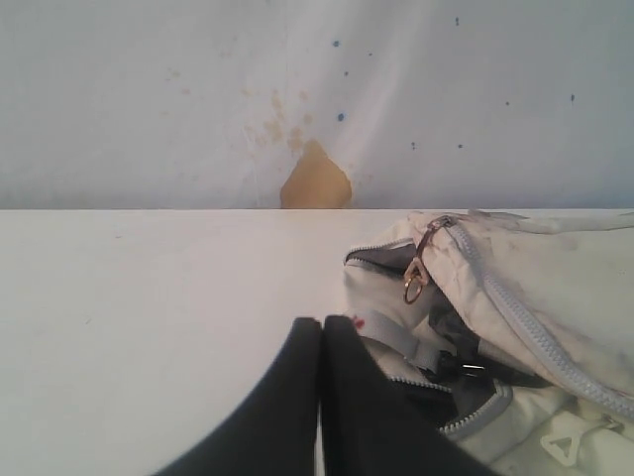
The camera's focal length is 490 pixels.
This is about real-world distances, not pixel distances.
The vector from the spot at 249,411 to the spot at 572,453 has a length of 29.1 cm.
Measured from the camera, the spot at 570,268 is 37.1 cm away.
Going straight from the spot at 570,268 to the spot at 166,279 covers 41.8 cm.
